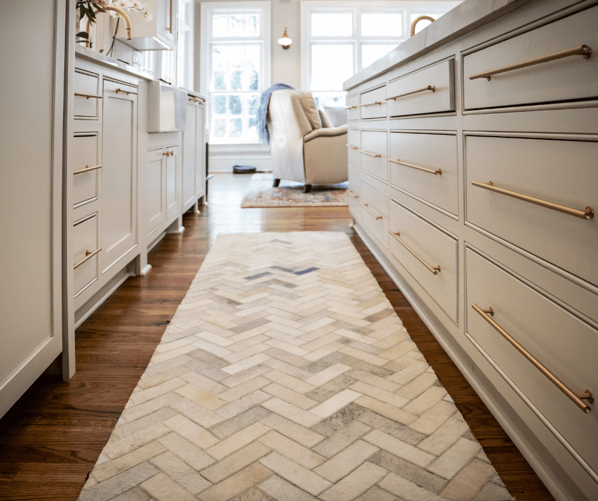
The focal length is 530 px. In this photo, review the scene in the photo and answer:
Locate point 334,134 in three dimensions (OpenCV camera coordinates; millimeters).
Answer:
(364, -1198, 5422)

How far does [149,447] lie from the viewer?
1.12 meters

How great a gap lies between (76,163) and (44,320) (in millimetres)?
606

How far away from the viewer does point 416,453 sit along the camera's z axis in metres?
1.10

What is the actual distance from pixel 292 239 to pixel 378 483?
2.43 meters

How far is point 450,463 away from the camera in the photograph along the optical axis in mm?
1062

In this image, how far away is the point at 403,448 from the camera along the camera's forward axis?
3.66 ft

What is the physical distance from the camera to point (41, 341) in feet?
4.25

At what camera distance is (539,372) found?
3.13 ft

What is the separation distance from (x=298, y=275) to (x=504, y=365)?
148 cm

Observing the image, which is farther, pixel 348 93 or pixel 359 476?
pixel 348 93

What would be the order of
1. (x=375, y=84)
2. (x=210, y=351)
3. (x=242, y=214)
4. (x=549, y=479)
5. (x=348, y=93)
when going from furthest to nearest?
(x=242, y=214), (x=348, y=93), (x=375, y=84), (x=210, y=351), (x=549, y=479)

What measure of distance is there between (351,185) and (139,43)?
185 cm

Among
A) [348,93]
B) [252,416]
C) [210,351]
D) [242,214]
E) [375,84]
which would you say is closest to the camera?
[252,416]

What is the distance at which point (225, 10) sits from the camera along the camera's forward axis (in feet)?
27.0

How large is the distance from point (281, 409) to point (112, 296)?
4.02ft

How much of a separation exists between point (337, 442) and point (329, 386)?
27cm

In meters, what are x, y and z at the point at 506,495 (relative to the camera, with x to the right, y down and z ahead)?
(0.38, 0.45, 0.96)

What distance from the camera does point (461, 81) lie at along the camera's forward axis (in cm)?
138

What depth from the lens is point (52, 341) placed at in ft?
4.45

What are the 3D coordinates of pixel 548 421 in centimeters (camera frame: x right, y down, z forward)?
(44, 30, 92)

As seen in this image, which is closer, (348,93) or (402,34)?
(348,93)

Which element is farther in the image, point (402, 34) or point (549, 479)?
point (402, 34)
